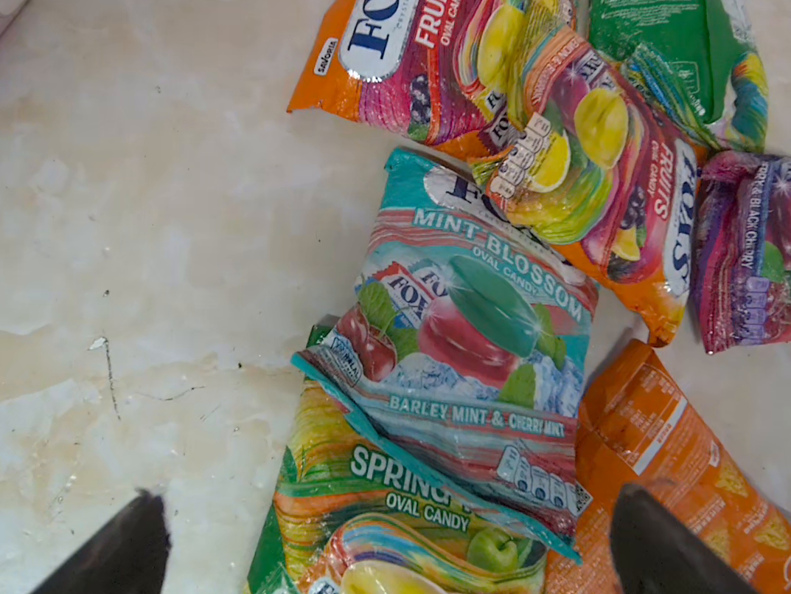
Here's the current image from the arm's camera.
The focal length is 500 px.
gripper close to the orange pouch at x=413, y=60: should it move right or left to back off? left
Could you check if the orange pouch at x=413, y=60 is to the left or right of the green pouch at x=668, y=23 in this image? left
Would the fingertips end up beyond the green pouch at x=668, y=23 if the gripper moved forward exactly 12 centimeters? no
Is it true that advancing the gripper 40 centimeters would make its fingertips overshoot the orange pouch at x=413, y=60? yes
